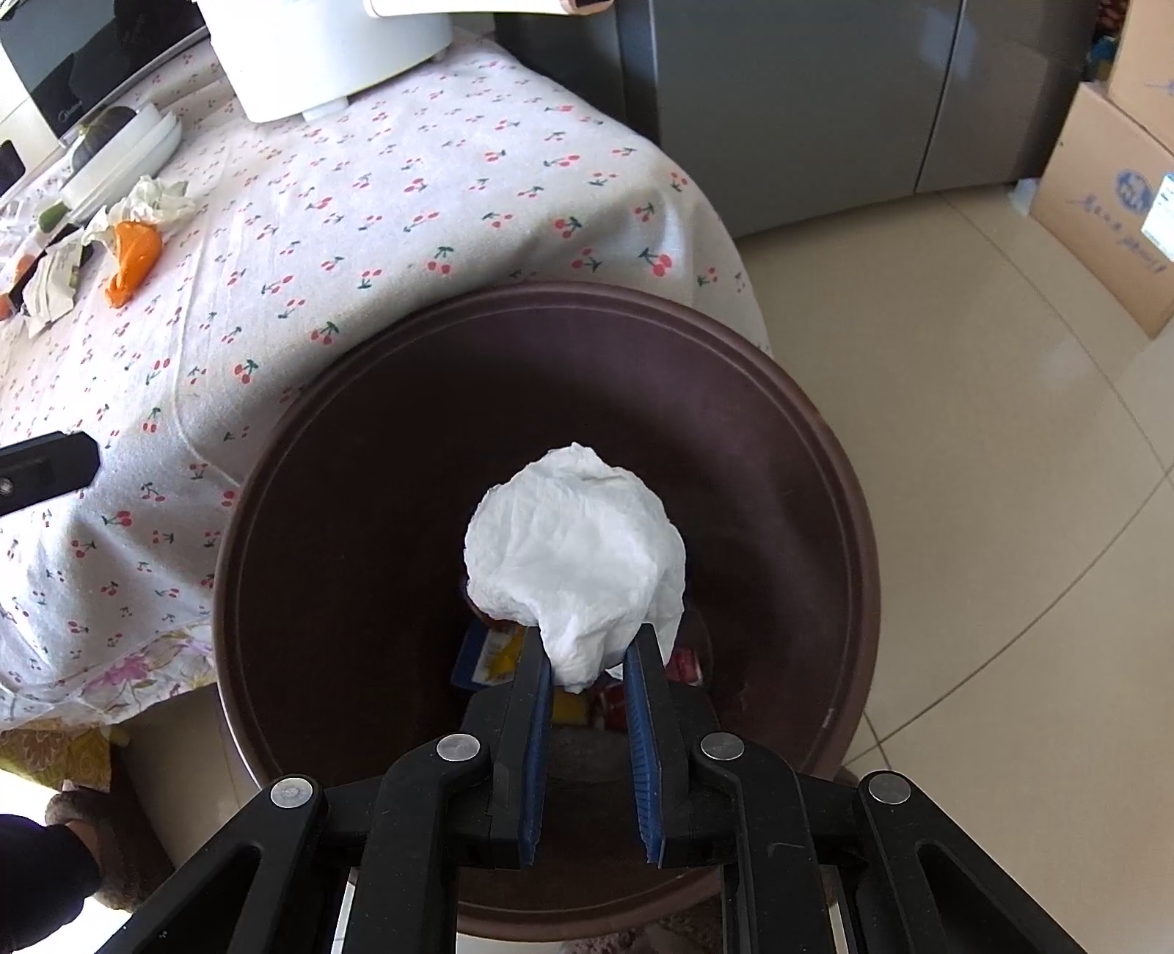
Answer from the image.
Input: Suppose the picture is rotated 270 degrees counterclockwise. Is the brown bin @ (844, 507) then in the bottom or top half?
A) top
B) bottom
Output: B)
Input: If this photo were printed on thin paper, held up to a light and viewed from the back, on which side would the brown bin @ (844, 507) be: left or right?
A) left
B) right
Output: A)
